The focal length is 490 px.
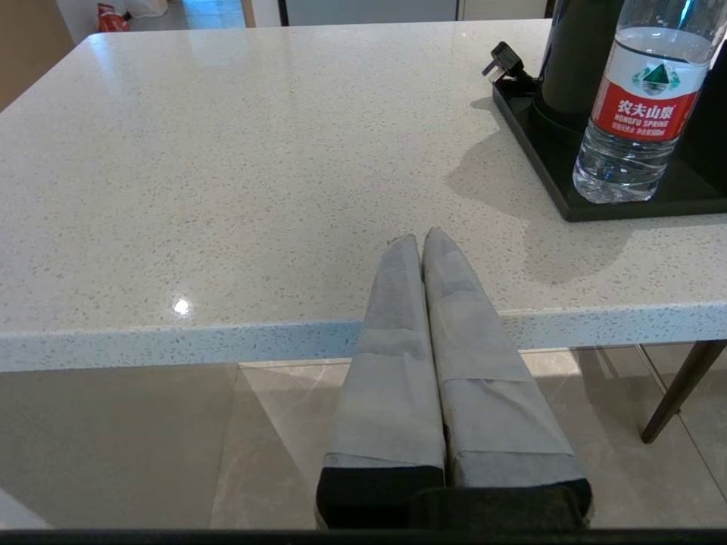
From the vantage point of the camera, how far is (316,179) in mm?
414

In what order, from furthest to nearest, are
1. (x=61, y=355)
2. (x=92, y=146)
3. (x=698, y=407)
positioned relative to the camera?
(x=698, y=407)
(x=92, y=146)
(x=61, y=355)

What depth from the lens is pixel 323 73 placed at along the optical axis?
1.828ft

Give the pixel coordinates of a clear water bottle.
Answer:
(640,107)

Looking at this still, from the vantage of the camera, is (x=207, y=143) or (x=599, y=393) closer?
(x=207, y=143)

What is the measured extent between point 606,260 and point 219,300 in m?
0.260

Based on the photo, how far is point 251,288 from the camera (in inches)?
12.74

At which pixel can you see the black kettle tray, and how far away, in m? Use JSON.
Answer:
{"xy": [541, 170], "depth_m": 0.392}

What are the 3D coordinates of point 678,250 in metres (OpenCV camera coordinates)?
(0.218, -0.016, 0.331)

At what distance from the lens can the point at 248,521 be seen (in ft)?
3.535

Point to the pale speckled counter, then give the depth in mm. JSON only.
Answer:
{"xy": [230, 166], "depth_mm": 431}

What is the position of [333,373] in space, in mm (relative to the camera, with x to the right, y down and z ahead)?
(-85, 280, 1348)

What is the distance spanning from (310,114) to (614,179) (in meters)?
0.292

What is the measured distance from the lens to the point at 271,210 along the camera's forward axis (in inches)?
15.15

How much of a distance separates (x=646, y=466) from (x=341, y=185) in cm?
111.3

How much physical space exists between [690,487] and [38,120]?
4.501 feet

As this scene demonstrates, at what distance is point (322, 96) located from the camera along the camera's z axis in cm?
51.8

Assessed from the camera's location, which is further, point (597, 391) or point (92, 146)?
point (597, 391)

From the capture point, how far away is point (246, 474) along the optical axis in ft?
3.823

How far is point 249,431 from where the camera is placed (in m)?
1.242
